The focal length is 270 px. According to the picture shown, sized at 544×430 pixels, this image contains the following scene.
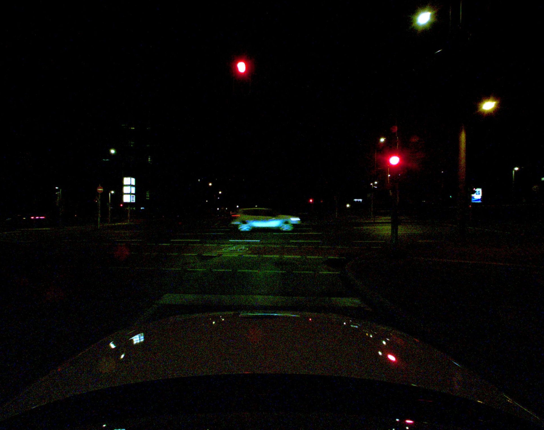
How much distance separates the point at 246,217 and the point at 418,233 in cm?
1012

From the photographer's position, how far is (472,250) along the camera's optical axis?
30.9 feet

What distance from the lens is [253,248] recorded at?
10.6 meters

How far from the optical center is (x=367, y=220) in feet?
89.4

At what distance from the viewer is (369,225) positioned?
2138 centimetres

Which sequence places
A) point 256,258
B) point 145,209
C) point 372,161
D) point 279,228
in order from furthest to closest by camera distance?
1. point 145,209
2. point 372,161
3. point 279,228
4. point 256,258

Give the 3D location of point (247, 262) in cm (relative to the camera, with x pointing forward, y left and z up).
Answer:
(805, 73, -137)

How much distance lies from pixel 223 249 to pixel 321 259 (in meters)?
3.72

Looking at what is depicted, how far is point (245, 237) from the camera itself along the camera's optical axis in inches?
586

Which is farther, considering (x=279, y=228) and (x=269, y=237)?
(x=279, y=228)

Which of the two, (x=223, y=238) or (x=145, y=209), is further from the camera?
(x=145, y=209)

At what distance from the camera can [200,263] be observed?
7808 millimetres

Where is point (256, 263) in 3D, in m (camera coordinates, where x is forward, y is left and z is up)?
(7.91, 0.46, -1.39)

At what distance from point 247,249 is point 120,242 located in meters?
6.44

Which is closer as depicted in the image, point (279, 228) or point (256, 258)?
point (256, 258)

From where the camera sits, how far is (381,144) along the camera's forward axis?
50.1 metres

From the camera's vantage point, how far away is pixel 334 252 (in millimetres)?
10188

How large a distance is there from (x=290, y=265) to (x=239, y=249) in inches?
129

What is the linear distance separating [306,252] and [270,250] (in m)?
1.34

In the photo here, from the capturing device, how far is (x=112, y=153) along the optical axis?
57216 millimetres

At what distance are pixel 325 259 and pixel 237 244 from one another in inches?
182

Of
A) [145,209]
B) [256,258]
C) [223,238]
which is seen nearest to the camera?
[256,258]

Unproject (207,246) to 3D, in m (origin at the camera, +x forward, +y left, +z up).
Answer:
(11.34, 2.71, -1.29)
